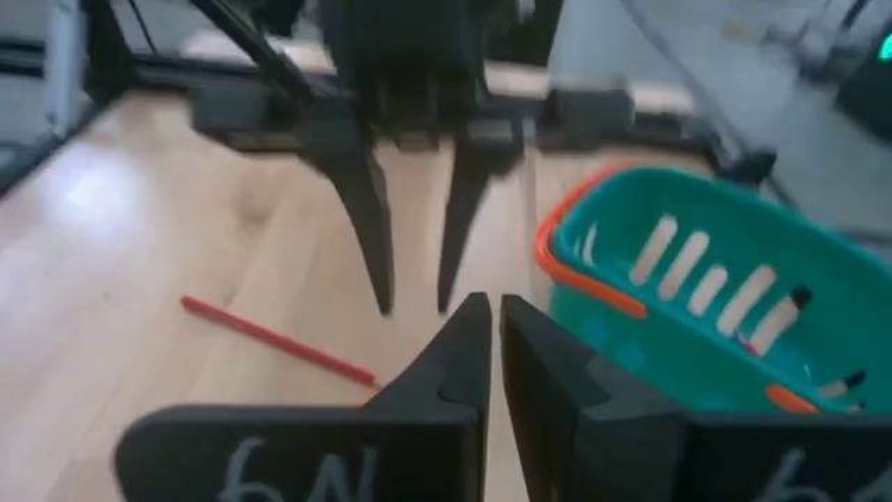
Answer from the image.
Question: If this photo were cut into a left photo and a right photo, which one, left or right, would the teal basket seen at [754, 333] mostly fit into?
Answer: right

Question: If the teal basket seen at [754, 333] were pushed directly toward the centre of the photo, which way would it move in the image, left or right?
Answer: left

